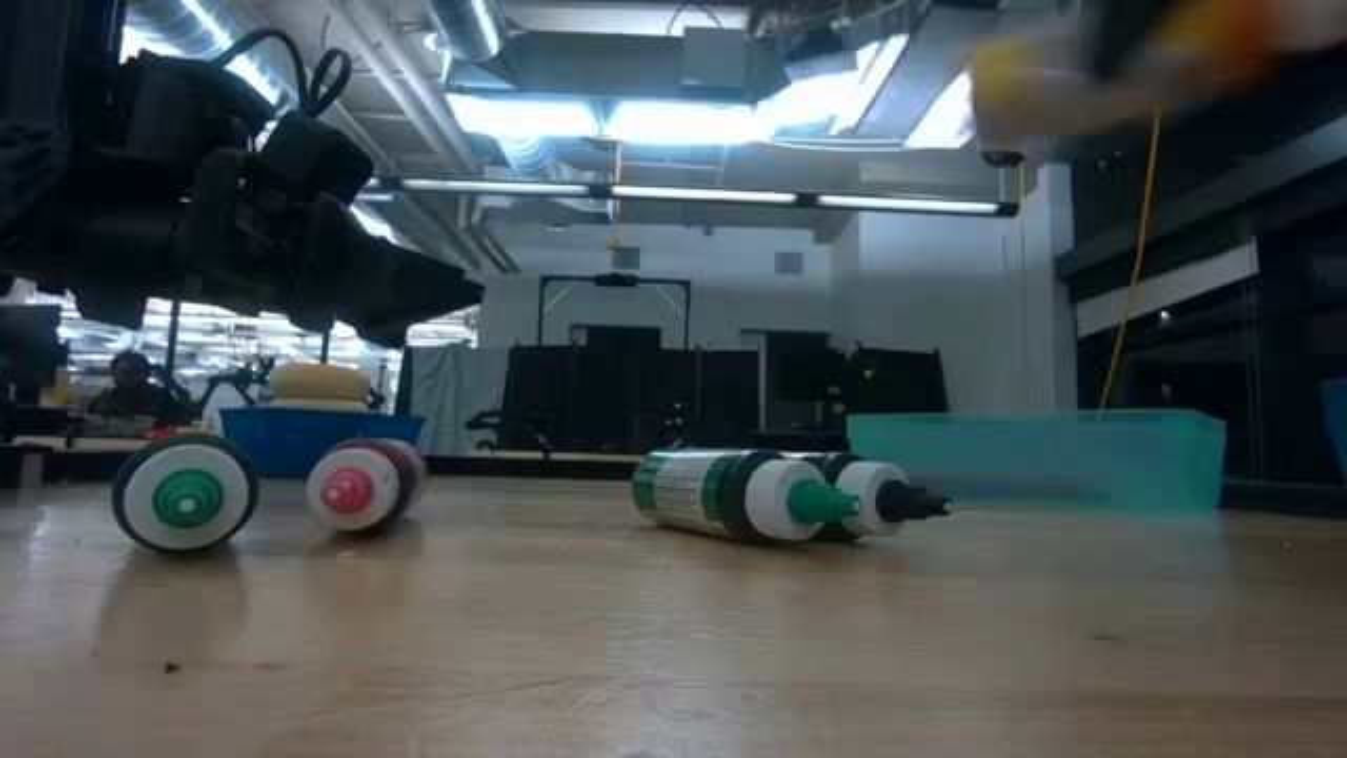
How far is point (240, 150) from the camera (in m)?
0.299
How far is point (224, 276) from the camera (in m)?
0.293
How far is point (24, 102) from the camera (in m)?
0.375
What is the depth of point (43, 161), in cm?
35.4
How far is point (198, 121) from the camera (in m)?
0.380
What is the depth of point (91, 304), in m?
0.374
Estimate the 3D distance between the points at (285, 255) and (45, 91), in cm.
18.7
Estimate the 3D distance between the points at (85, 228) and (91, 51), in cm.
10.4
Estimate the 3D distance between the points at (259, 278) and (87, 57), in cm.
17.8
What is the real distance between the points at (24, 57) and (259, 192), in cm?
18.5
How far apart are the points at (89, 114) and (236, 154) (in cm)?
18.9
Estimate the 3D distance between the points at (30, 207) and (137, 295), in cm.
6.5
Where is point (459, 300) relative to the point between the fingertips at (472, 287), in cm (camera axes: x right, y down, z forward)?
-1.0, 0.6, 1.1
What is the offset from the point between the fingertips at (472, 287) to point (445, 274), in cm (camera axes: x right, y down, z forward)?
-1.0, -0.4, -1.7
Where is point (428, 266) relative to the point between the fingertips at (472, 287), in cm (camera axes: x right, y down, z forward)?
-1.8, -0.9, -1.8
